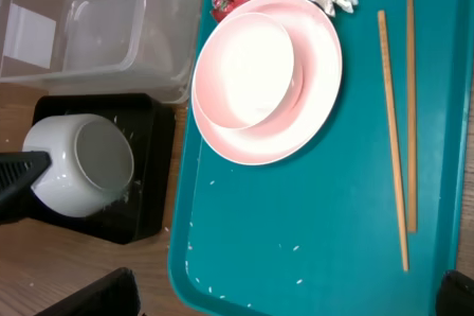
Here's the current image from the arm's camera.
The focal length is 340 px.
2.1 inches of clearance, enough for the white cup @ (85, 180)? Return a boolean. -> False
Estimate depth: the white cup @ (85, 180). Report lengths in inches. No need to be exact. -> 13 inches.
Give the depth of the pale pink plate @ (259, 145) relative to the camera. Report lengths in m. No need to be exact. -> Estimated at 0.37 metres.
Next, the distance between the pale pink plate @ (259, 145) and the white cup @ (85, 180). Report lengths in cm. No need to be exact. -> Just about 18 centimetres.
